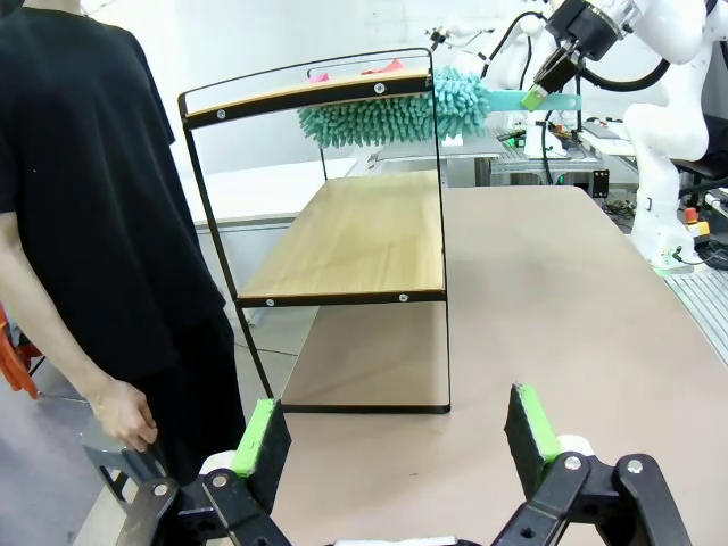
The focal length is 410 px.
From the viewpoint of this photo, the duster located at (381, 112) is 21.4 in away.
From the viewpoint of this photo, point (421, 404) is 17.8 in away.
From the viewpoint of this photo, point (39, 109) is 14.2 in away.
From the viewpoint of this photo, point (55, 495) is 46.6 in away.
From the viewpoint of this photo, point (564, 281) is 24.8 in away.
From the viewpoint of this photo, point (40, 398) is 67.8 in away.
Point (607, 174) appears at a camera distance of 69.4 in.
